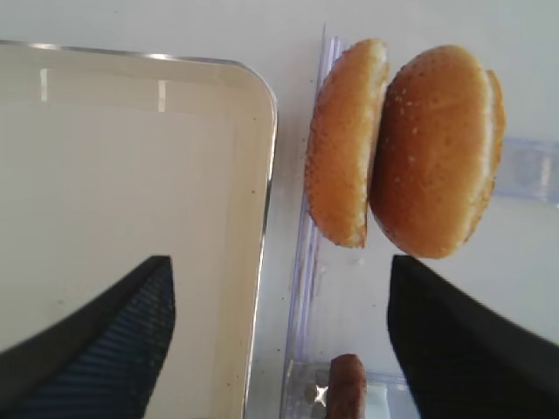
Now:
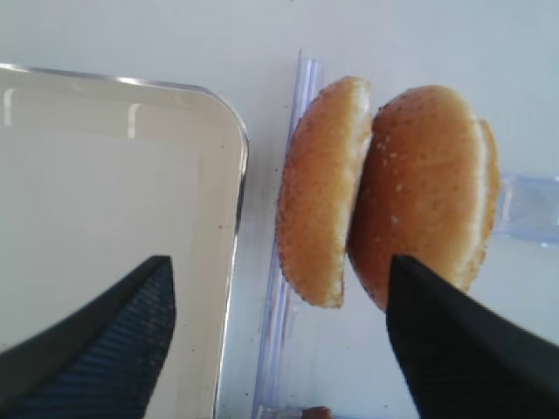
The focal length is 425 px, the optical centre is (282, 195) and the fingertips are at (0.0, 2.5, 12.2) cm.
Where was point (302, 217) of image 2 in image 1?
[328, 155]
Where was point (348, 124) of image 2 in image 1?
[367, 71]
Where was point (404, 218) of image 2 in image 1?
[420, 156]
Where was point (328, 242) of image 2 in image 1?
[352, 173]
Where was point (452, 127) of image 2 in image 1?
[461, 74]
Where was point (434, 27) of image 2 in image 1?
[447, 5]
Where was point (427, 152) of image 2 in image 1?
[439, 97]
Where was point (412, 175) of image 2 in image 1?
[426, 117]
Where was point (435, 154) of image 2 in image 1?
[446, 97]
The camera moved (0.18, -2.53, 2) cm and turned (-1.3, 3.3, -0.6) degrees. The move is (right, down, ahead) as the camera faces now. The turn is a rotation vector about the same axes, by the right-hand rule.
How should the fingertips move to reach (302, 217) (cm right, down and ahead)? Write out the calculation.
Same point in image 1: (328, 155)
Lens distortion: small
Corrected for the turn = (328, 155) rotated by (1.3, -3.3, 0.6) degrees = (304, 146)
Disparity in y = 146 - 217 = -71 px
Pixels from centre = 146 - 195 = -49 px
Depth = (focal length * move down - pixels from centre * move ahead) / disparity = (425 * (-2.53) - (-49) * 2) / (-71) = (-1075.25 - (-98)) / (-71) = -977.25 / (-71) = 13.8 cm
Right of the camera = (x - centre x) * depth / focal length = (302 - 282) * 13.8 / 425 = 0.6 cm
Down from the camera = (y - centre y) * depth / focal length = (217 - 195) * 13.8 / 425 = 0.7 cm
From the fingertips = (right, down, depth) - fingertips = (0.6, 0.7, 13.8) - (0.0, 2.5, 12.2) = (0.6, -1.8, 1.6) cm
Between the fingers? no
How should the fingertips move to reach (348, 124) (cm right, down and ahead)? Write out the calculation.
Same point in image 1: (367, 71)
Lens distortion: small
Corrected for the turn = (367, 71) rotated by (1.3, -3.3, 0.6) degrees = (344, 63)
Disparity in y = 63 - 124 = -61 px
Pixels from centre = 63 - 195 = -132 px
Depth = (focal length * move down - pixels from centre * move ahead) / disparity = (425 * (-2.53) - (-132) * 2) / (-61) = (-1075.25 - (-264)) / (-61) = -811.25 / (-61) = 13.3 cm
Right of the camera = (x - centre x) * depth / focal length = (348 - 282) * 13.3 / 425 = 2.1 cm
Down from the camera = (y - centre y) * depth / focal length = (124 - 195) * 13.3 / 425 = -2.2 cm
From the fingertips = (right, down, depth) - fingertips = (2.1, -2.2, 13.3) - (0.0, 2.5, 12.2) = (2.1, -4.7, 1.1) cm
Between the fingers? no
